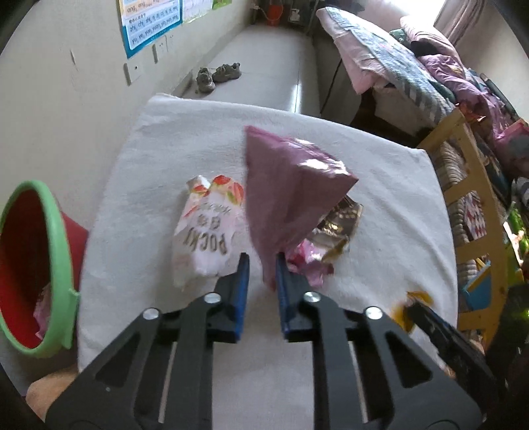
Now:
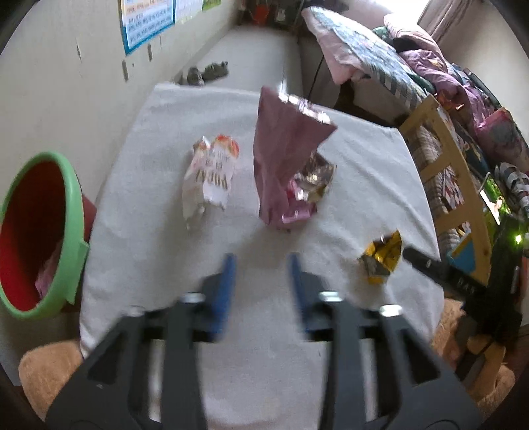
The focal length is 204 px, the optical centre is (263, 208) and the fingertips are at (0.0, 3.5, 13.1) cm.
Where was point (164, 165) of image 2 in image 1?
[154, 208]
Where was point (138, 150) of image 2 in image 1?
[127, 184]
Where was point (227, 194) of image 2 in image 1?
[226, 259]
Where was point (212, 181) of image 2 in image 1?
[207, 246]
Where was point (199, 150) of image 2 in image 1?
[194, 193]
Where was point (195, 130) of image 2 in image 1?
[192, 160]
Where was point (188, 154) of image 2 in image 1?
[183, 193]
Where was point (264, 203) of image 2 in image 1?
[266, 271]
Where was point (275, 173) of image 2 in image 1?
[277, 239]
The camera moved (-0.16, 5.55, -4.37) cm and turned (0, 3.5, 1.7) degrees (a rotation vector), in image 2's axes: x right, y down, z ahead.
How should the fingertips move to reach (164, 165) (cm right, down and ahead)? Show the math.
Match in image 1: (154, 208)
Lens distortion: too large to triangulate
Depth ≈ 22.5 cm
Right of the camera ≈ -12.2 cm
Down from the camera ≈ -5.2 cm
From the fingertips = (right, down, depth) − fingertips = (-12.2, -5.2, 22.5) − (0.0, 3.5, 13.1) = (-12.2, -8.7, 9.4) cm
Between the fingers? no
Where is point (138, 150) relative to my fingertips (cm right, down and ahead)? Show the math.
Match in image 1: (127, 184)
Lens distortion: too large to triangulate
Depth ≈ 22.5 cm
Right of the camera ≈ -16.5 cm
Down from the camera ≈ -7.7 cm
From the fingertips = (right, down, depth) − fingertips = (-16.5, -7.7, 22.5) − (0.0, 3.5, 13.1) = (-16.5, -11.2, 9.4) cm
Between the fingers? no
